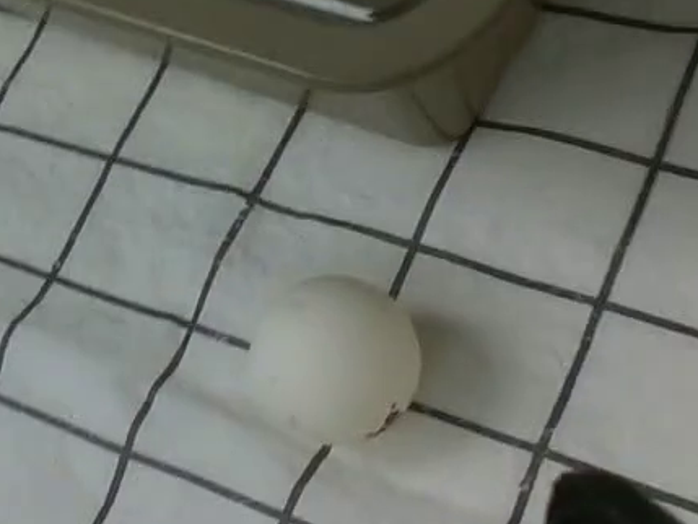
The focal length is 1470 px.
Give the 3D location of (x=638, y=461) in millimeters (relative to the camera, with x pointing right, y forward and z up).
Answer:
(66, 360, -46)

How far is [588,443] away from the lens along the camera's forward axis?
363 mm

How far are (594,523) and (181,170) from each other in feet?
1.040

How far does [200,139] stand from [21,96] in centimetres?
6.0

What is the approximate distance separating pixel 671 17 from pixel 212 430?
0.164 meters

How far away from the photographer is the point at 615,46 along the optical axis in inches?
16.05

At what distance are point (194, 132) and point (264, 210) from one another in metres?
0.032

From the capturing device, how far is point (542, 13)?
415 millimetres

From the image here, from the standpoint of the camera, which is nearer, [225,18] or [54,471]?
[225,18]

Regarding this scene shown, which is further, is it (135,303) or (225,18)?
(135,303)

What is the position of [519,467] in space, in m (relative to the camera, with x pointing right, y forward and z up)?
(0.040, 0.363, -0.049)

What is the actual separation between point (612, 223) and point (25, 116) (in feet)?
0.557

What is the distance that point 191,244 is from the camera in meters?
0.405

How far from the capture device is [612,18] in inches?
16.18

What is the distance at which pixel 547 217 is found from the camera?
15.33 inches

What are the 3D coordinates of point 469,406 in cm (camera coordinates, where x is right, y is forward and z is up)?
(2.9, 37.1, -3.5)

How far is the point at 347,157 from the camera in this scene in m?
0.408

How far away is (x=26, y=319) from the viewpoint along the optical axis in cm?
40.2

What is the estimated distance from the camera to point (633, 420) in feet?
1.193

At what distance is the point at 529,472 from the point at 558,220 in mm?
67
